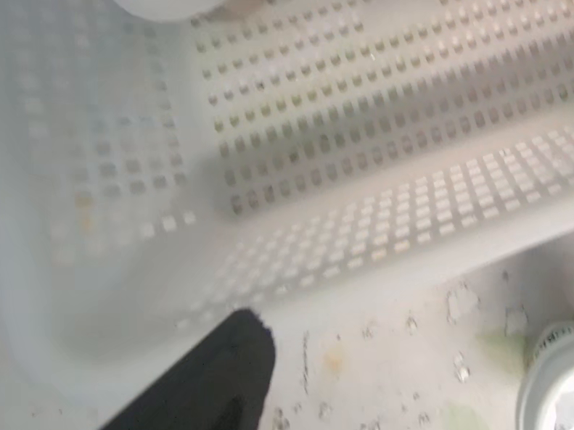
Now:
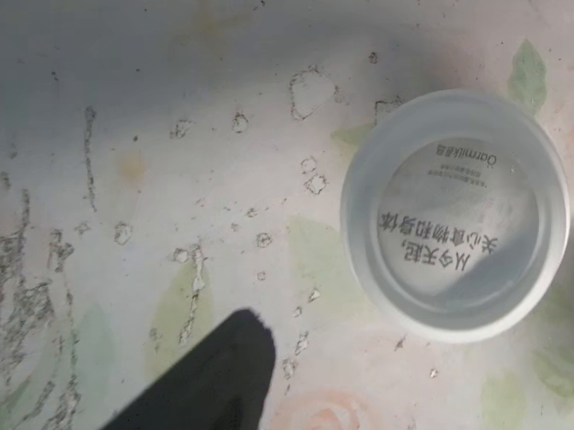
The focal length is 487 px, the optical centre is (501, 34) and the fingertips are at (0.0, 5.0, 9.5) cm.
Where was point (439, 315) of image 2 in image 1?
out of view
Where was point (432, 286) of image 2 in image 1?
out of view
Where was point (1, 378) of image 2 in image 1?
out of view
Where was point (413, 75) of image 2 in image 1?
[532, 289]
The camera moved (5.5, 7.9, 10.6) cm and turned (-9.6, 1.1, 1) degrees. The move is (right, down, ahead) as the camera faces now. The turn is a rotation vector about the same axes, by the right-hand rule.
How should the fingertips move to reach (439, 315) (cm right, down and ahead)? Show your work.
Match in image 1: out of view, so can't triangulate
Estimated depth ≈ 14.8 cm
Right of the camera ≈ -1.9 cm
Down from the camera ≈ 8.0 cm
Offset = (right, down, depth) - fingertips = (-1.9, 8.0, 14.8) - (0.0, 5.0, 9.5) = (-1.9, 3.0, 5.3) cm
If I closed now, would that point be between the fingertips? no
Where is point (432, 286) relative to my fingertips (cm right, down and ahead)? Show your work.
Match in image 1: out of view, so can't triangulate
Estimated depth ≈ 14.8 cm
Right of the camera ≈ -2.1 cm
Down from the camera ≈ 7.1 cm
Offset = (right, down, depth) - fingertips = (-2.1, 7.1, 14.8) - (0.0, 5.0, 9.5) = (-2.1, 2.1, 5.3) cm
If I closed now, would that point be between the fingertips? no
